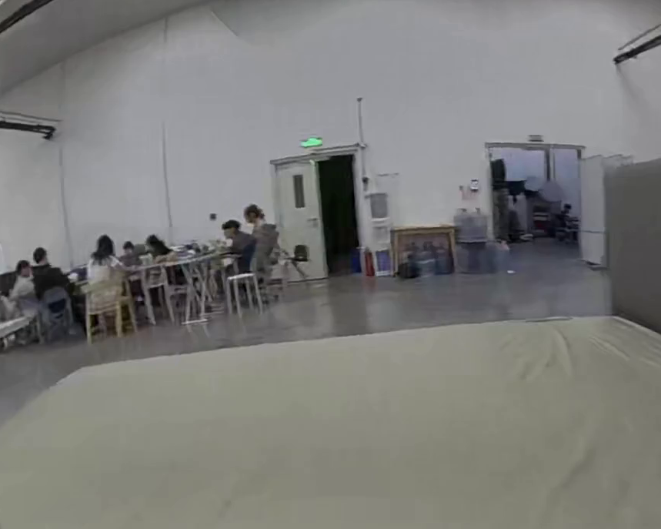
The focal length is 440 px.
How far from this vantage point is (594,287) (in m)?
4.723

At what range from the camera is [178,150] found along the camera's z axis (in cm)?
774.1

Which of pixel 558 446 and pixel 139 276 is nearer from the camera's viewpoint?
pixel 558 446

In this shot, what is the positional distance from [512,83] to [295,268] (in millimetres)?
4789

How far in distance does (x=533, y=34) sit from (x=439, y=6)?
66.32 inches

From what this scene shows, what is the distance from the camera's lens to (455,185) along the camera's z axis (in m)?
7.127

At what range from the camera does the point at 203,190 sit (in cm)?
774.5

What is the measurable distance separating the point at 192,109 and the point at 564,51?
6.503 metres

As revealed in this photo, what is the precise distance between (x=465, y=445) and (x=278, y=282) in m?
6.212

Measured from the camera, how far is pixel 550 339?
3.467ft

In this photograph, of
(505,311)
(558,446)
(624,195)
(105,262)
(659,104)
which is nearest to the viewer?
(558,446)

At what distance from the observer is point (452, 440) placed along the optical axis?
24.55 inches

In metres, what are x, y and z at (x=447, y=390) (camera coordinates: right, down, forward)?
(0.231, 0.250, 0.829)

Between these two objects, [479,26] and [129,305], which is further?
[479,26]

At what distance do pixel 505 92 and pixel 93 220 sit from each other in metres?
7.781

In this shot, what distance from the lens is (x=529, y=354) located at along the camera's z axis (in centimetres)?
96.6

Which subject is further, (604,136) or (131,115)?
(131,115)

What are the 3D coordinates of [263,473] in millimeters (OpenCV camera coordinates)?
(-115, 305, 614)

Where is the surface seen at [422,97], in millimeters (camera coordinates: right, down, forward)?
(1375, -2859, 7090)

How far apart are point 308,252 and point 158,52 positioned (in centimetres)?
492.1

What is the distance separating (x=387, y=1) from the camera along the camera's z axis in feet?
22.905

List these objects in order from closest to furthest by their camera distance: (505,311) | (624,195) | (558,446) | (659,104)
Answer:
(558,446)
(624,195)
(505,311)
(659,104)

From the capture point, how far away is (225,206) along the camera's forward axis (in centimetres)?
771.8
